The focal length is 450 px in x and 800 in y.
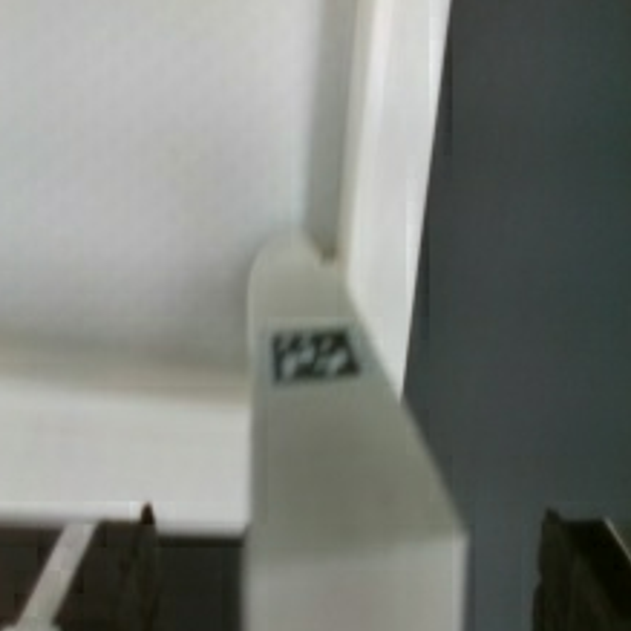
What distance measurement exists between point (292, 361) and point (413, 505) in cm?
4.5

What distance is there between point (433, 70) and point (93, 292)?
0.137 metres

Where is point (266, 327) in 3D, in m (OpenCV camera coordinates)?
(-0.013, 0.002, 0.124)

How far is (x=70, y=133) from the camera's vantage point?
16.9cm

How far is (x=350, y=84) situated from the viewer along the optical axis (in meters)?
0.182

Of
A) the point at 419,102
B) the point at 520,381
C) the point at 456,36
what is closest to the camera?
the point at 419,102

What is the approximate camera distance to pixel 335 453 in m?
0.079

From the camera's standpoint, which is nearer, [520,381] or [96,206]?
[96,206]

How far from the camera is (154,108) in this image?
173 millimetres

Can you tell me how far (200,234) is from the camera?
0.183m

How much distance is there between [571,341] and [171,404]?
187 mm

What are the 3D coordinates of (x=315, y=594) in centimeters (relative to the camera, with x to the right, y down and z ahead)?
(0.0, 2.1, 6.1)

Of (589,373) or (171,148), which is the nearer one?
(171,148)

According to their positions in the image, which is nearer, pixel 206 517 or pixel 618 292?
pixel 206 517

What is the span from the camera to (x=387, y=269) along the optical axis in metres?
0.171

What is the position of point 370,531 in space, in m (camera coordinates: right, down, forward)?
(0.008, 0.017, 0.064)

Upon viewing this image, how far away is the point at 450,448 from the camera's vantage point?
0.220 m

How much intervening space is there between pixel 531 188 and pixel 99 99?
0.596ft

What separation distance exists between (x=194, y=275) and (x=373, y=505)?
0.133m

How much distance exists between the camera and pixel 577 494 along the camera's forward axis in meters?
0.238

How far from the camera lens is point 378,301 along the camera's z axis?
17.2cm

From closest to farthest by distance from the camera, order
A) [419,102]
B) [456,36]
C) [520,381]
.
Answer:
[419,102] → [456,36] → [520,381]

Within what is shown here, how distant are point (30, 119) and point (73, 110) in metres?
0.015
